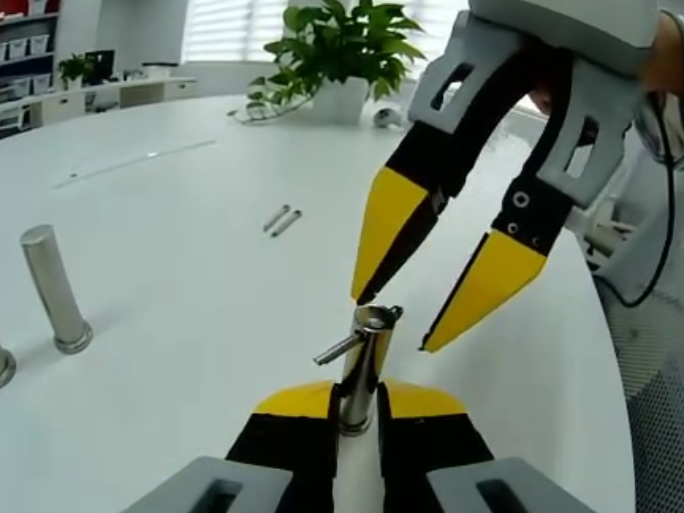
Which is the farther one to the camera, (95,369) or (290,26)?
(290,26)

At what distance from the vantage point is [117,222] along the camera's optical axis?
0.25m

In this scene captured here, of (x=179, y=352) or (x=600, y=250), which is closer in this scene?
(x=179, y=352)

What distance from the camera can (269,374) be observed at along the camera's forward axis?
15.3 cm

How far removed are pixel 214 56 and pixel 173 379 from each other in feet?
12.99

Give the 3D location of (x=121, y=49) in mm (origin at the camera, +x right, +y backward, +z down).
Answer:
(-3497, -3624, -3131)

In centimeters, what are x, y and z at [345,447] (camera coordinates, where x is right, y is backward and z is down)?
(0.1, -12.5, 8.1)

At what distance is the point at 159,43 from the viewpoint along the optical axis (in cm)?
340.9

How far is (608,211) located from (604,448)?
1.79 metres

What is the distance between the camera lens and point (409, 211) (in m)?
0.11

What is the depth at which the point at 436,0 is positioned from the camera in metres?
1.86

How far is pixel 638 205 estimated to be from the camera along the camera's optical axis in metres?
1.25

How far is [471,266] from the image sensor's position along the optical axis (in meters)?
0.10

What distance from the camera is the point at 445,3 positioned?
1.84m

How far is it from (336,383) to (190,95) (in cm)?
352.6

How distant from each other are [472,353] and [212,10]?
420.1 centimetres

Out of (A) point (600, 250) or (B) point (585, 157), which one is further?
(A) point (600, 250)

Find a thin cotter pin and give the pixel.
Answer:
(342, 349)
